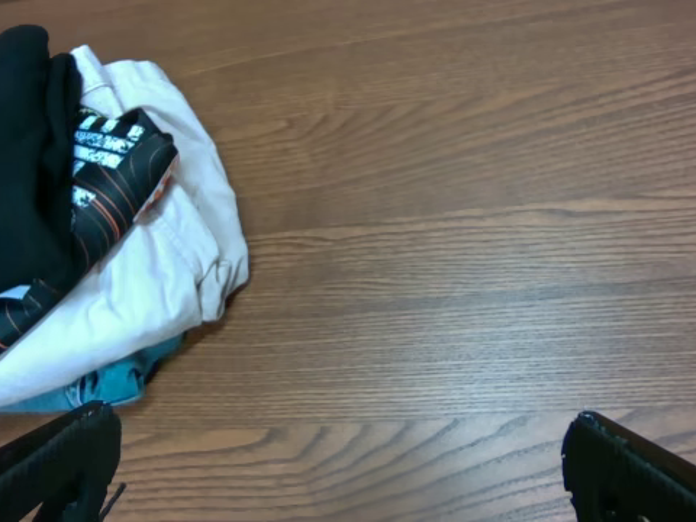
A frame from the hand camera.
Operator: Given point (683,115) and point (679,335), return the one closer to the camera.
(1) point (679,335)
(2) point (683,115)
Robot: (1) point (679,335)
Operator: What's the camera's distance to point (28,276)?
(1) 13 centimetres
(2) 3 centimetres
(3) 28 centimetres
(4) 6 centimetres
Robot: (3) 28 centimetres
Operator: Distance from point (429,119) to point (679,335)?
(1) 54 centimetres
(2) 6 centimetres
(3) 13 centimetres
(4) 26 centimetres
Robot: (4) 26 centimetres
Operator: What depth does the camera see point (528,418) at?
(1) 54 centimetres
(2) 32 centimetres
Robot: (2) 32 centimetres
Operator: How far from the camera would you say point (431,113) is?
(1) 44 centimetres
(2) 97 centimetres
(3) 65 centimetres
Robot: (1) 44 centimetres
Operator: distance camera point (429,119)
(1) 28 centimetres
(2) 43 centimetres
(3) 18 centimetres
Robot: (2) 43 centimetres
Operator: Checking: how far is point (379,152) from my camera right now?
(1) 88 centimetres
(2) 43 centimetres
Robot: (2) 43 centimetres
